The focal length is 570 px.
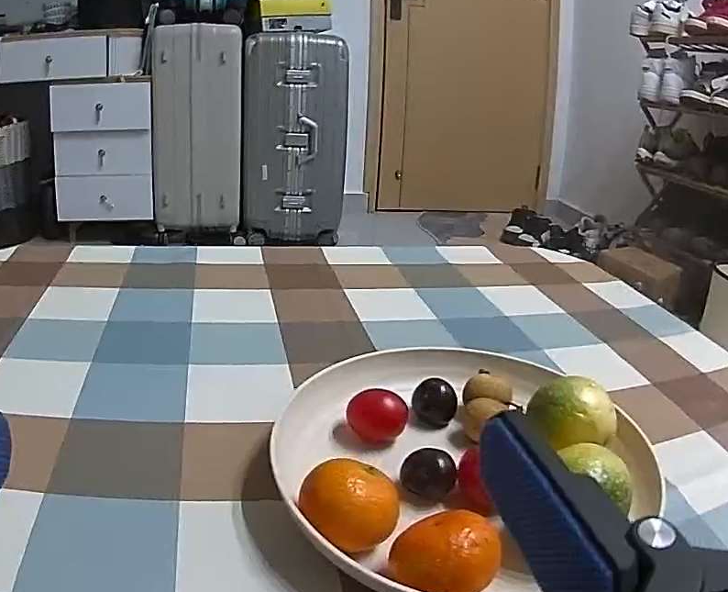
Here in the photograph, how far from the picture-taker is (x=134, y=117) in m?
2.011

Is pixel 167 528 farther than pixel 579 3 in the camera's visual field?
No

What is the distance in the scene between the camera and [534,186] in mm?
3624

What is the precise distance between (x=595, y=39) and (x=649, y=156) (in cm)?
140.3

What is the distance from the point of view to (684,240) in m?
1.992

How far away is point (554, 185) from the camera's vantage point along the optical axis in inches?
144.07

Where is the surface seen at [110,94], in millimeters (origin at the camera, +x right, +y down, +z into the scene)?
(-976, -791, 1955)

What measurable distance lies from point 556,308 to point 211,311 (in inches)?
15.40

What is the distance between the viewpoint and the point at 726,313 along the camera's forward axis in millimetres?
1485

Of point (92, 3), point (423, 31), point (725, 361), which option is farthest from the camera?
point (423, 31)

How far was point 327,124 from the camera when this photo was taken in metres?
2.167

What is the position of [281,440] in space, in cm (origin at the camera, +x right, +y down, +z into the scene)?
(-4.6, 8.6, 32.6)

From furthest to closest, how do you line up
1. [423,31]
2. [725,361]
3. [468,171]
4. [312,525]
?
1. [468,171]
2. [423,31]
3. [725,361]
4. [312,525]

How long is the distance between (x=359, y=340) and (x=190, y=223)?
1864mm

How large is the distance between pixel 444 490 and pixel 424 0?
10.385ft

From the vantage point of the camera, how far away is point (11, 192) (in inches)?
81.35

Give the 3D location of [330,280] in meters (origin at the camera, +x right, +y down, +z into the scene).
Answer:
(-0.039, -0.018, 0.659)

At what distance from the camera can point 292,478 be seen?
0.313m

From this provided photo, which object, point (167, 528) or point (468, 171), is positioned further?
point (468, 171)

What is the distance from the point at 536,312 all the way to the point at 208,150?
1784 millimetres

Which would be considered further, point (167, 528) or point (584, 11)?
point (584, 11)

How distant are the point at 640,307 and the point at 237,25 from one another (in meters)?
1.945

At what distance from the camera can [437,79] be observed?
3.125 meters
